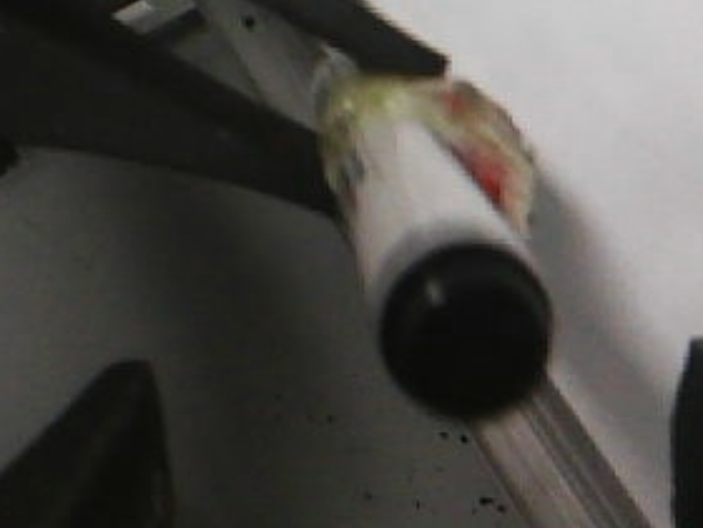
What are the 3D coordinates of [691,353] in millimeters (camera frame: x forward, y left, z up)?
(112, -31, -8)

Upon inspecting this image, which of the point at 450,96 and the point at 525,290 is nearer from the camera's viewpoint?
the point at 525,290

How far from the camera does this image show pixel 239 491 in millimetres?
1202

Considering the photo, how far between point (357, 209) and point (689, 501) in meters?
0.053

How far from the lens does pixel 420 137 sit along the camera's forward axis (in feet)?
0.499

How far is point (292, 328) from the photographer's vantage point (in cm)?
121.0

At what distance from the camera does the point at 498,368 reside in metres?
0.122

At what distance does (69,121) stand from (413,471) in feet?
3.288

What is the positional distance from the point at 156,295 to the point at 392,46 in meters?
1.140

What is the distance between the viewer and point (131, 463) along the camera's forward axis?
99 mm

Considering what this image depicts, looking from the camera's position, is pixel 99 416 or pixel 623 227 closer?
pixel 99 416

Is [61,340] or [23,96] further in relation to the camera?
[61,340]

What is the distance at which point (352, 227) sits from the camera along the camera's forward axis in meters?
0.146

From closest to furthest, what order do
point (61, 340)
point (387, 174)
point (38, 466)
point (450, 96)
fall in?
point (38, 466)
point (387, 174)
point (450, 96)
point (61, 340)

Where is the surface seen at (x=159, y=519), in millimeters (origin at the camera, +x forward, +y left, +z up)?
(110, 16, -21)

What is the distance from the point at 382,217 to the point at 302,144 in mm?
52

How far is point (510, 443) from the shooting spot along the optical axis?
0.226 metres

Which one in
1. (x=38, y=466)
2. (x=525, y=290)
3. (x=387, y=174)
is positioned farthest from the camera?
(x=387, y=174)

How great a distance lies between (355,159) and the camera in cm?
15.4

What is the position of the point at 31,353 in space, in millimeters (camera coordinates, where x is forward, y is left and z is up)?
(1348, 337, -91)

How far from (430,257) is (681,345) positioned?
10.0cm

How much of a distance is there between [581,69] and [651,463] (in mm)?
70

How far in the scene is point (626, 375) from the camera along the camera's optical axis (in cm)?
21.7
